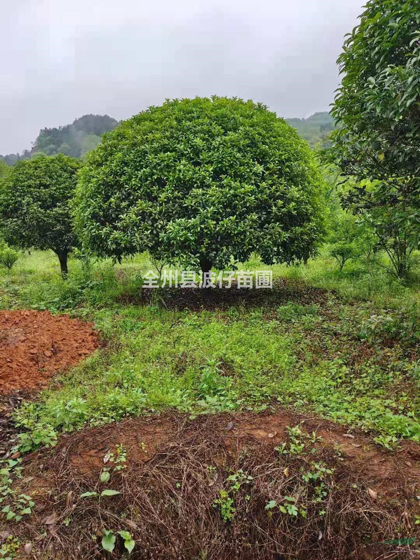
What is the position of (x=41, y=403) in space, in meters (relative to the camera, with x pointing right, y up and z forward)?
(-1.57, -1.15, 3.32)

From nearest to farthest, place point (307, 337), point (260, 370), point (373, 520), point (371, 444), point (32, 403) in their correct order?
point (373, 520) → point (371, 444) → point (32, 403) → point (260, 370) → point (307, 337)

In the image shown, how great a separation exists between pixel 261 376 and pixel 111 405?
1.56 meters

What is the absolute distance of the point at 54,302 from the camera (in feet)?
21.7

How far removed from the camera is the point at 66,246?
9.00 m

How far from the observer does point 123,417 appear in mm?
3074

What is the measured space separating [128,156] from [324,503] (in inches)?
221

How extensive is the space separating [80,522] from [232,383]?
181cm

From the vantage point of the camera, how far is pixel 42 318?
5.41 m

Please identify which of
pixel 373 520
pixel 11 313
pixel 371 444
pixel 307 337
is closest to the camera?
pixel 373 520

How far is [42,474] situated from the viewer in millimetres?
2516

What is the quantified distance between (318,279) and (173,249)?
3.98 metres

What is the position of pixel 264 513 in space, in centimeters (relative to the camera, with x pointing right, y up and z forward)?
(36, -155, 237)

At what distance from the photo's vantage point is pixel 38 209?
838cm

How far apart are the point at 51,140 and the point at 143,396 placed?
2934 centimetres

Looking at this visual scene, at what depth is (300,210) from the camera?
20.2 feet

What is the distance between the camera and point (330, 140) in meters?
4.27

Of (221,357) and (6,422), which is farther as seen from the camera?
(221,357)

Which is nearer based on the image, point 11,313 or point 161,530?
point 161,530

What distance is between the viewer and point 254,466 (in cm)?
256

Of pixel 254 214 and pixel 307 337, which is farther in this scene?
pixel 254 214

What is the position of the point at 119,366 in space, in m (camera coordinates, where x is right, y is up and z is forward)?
(-1.02, -0.97, 4.02)

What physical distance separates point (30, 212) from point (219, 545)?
816 centimetres
